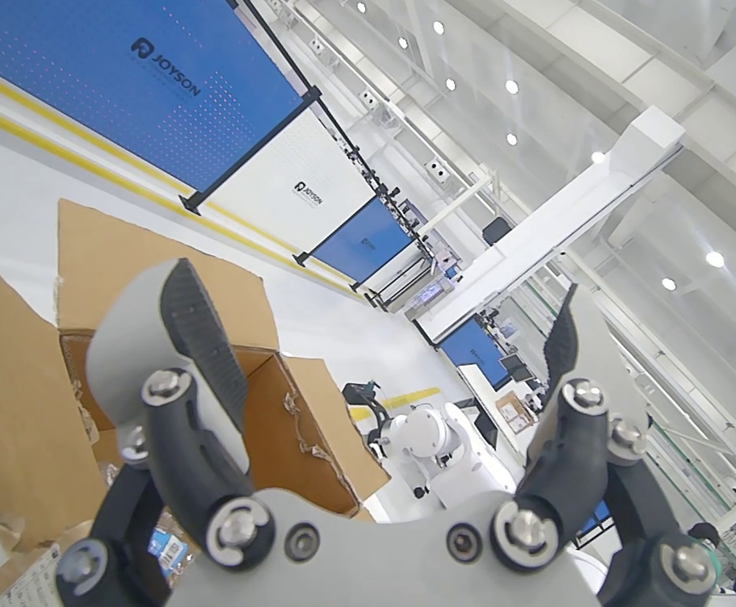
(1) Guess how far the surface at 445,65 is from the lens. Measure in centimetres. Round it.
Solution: approximately 986 centimetres
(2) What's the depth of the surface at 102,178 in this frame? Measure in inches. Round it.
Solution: approximately 75 inches
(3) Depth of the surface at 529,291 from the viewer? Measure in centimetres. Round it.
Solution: approximately 955 centimetres
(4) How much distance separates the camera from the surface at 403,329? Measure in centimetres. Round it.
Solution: approximately 611 centimetres
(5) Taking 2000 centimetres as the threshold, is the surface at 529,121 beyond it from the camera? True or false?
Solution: false
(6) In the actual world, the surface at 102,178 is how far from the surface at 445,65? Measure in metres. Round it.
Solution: approximately 10.45 metres
